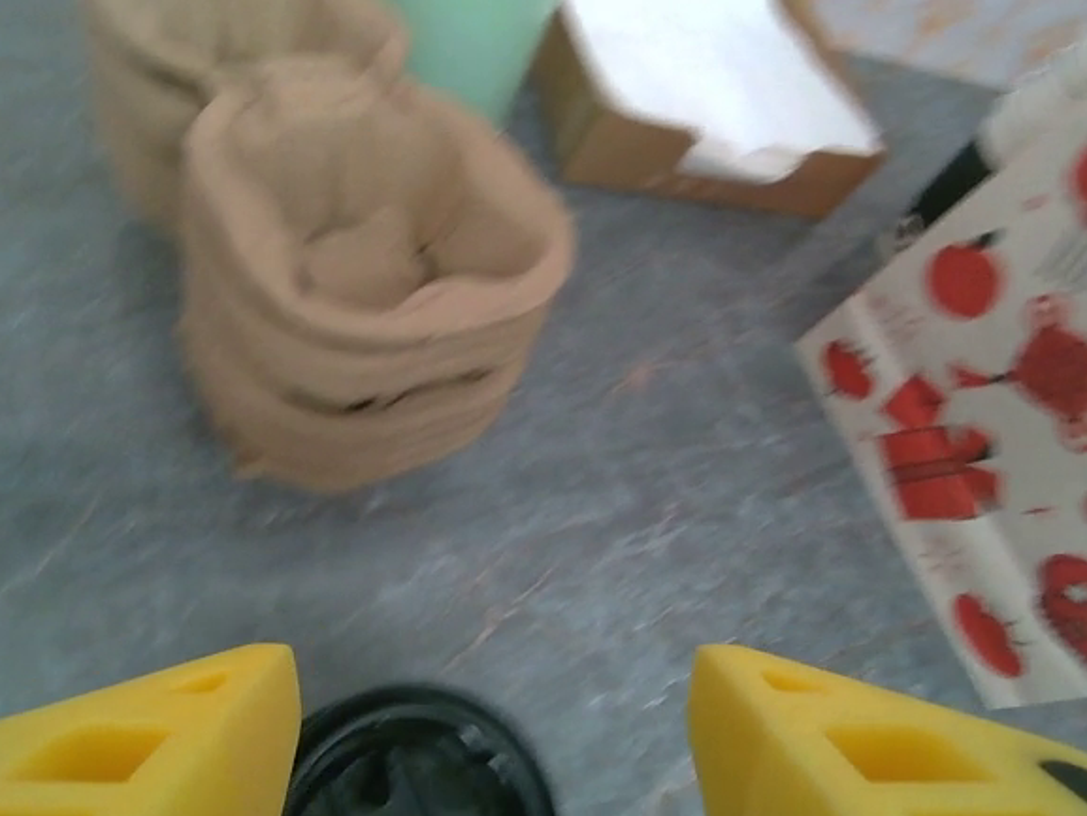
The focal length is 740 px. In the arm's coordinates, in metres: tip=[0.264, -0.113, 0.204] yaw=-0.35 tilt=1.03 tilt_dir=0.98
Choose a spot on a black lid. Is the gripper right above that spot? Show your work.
Black lid: at (405, 769)
Where the gripper would land: (323, 765)
Offset right in the picture ≈ 0.027 m
Offset up in the picture ≈ 0.000 m
Picture right, in the arm's axes = (cos(yaw), sin(yaw)) = (cos(-0.35), sin(-0.35)) = (0.939, -0.343)
Picture up, in the arm's axes = (-sin(yaw), cos(yaw)) = (0.343, 0.939)
Move = offset right · picture right + offset up · picture up = 0.027 · (0.939, -0.343) + 0.000 · (0.343, 0.939) = (0.025, -0.009) m
Goal = tip + move = (0.264, -0.113) + (0.025, -0.009) = (0.289, -0.122) m
Distance to move = √(0.025² + (-0.009)²) = 0.027 m
Lined up (within 0.02 m)? 0.027 ≥ 0.02, so no
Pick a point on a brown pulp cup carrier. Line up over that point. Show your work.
Brown pulp cup carrier: at (375, 244)
Where the gripper would land: (323, 765)
Offset right in the picture ≈ -0.001 m
Offset up in the picture ≈ 0.169 m
Picture right, in the arm's axes = (cos(yaw), sin(yaw)) = (cos(-0.35), sin(-0.35)) = (0.939, -0.343)
Picture up, in the arm's axes = (-sin(yaw), cos(yaw)) = (0.343, 0.939)
Move = offset right · picture right + offset up · picture up = -0.001 · (0.939, -0.343) + 0.169 · (0.343, 0.939) = (0.057, 0.159) m
Goal = tip + move = (0.264, -0.113) + (0.057, 0.159) = (0.321, 0.046) m
Distance to move = √(0.057² + 0.159²) = 0.169 m
Already lined up (within 0.02 m)? 0.169 ≥ 0.02, so no
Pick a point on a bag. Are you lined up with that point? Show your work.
Bag: at (954, 366)
Where the gripper would land: (323, 765)
Offset right in the picture ≈ 0.274 m
Offset up in the picture ≈ 0.173 m
Picture right, in the arm's axes = (cos(yaw), sin(yaw)) = (cos(-0.35), sin(-0.35)) = (0.939, -0.343)
Picture up, in the arm's axes = (-sin(yaw), cos(yaw)) = (0.343, 0.939)
Move = offset right · picture right + offset up · picture up = 0.274 · (0.939, -0.343) + 0.173 · (0.343, 0.939) = (0.317, 0.068) m
Goal = tip + move = (0.264, -0.113) + (0.317, 0.068) = (0.581, -0.045) m
Distance to move = √(0.317² + 0.068²) = 0.324 m
Lined up (within 0.02 m)? 0.324 ≥ 0.02, so no
